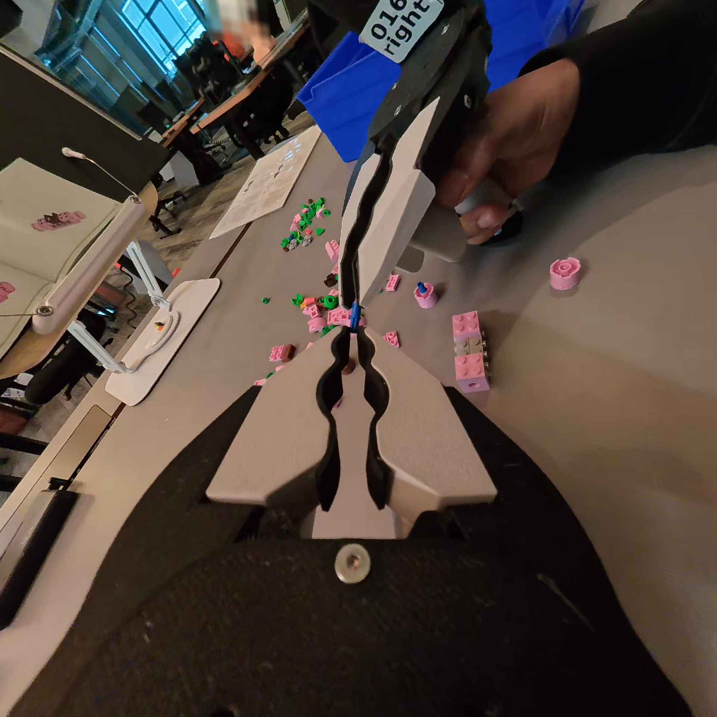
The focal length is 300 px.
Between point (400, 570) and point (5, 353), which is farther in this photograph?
point (5, 353)

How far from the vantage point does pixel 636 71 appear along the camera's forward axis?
0.166m

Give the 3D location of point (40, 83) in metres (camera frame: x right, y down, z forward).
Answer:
(-0.409, -0.353, 0.387)

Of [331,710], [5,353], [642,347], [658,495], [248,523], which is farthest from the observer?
[5,353]

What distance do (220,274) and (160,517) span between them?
0.512 meters

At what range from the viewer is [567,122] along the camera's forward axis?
17.9 cm

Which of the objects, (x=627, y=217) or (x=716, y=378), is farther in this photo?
(x=627, y=217)

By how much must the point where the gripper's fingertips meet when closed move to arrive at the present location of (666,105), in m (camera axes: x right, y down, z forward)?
(0.178, -0.132, 0.021)

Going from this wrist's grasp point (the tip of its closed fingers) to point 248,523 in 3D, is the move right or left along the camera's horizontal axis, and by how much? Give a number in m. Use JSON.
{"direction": "left", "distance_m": 0.022}

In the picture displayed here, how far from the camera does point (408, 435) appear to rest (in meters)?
0.079

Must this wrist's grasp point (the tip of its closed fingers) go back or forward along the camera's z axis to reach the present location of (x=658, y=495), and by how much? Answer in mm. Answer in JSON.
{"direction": "back", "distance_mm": 25}

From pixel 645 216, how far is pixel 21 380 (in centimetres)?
299.8

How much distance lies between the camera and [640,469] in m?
0.134

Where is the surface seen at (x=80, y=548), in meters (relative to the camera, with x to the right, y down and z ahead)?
(-0.287, 0.197, 0.311)

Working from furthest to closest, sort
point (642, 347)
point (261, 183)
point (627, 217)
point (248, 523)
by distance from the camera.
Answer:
point (261, 183) → point (627, 217) → point (642, 347) → point (248, 523)

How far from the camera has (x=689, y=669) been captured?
0.103m

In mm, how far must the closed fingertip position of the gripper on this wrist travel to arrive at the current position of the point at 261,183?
633

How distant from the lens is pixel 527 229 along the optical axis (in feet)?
0.762

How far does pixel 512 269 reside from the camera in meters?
0.221

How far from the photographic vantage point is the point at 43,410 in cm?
291.0

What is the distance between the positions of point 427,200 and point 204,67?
267.5 cm

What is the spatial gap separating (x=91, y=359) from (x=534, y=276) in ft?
7.771

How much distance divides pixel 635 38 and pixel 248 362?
364 millimetres

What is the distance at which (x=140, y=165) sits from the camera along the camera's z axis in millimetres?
429

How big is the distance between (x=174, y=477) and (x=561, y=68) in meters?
0.262

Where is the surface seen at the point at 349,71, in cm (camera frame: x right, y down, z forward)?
(-1.0, -32.3, 33.8)

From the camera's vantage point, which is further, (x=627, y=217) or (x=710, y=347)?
(x=627, y=217)
